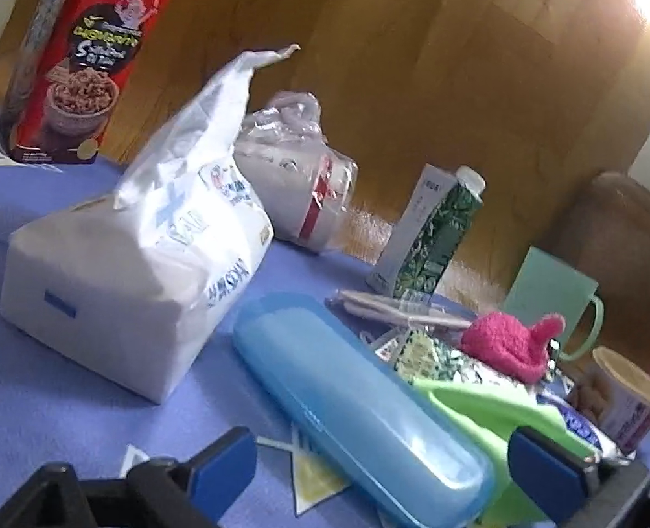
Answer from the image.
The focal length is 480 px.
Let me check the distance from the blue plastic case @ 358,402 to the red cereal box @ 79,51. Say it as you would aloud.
thirty-two centimetres
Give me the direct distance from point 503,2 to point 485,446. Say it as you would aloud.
forty-four centimetres
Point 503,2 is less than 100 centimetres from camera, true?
yes
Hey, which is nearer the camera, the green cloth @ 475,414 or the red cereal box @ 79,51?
the green cloth
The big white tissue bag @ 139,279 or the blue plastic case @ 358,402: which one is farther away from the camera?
the blue plastic case
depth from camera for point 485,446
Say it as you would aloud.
nineteen centimetres
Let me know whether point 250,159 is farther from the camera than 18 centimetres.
yes
